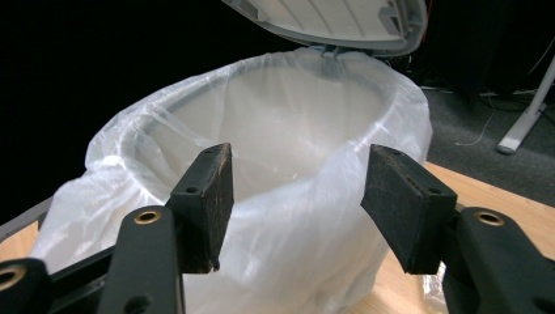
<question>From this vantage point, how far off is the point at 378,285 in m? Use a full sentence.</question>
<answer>The distance between the lens and the point at 378,285 is 0.338 metres.</answer>
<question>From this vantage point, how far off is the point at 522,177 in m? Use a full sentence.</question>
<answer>The distance between the lens and the point at 522,177 is 1.161 metres.</answer>
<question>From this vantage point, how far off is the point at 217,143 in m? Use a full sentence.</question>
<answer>The distance between the lens and the point at 217,143 is 0.297 metres.</answer>
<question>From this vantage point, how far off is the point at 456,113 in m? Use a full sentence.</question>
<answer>The distance between the lens and the point at 456,113 is 1.547 metres.</answer>
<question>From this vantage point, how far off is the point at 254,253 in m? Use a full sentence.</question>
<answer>The distance between the lens and the point at 254,253 is 0.137 metres.</answer>
